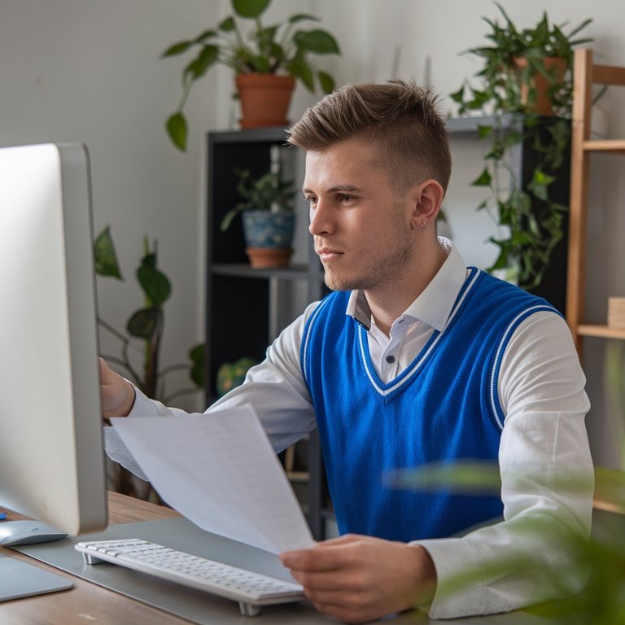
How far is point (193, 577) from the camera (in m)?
1.165
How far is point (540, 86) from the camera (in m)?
2.711
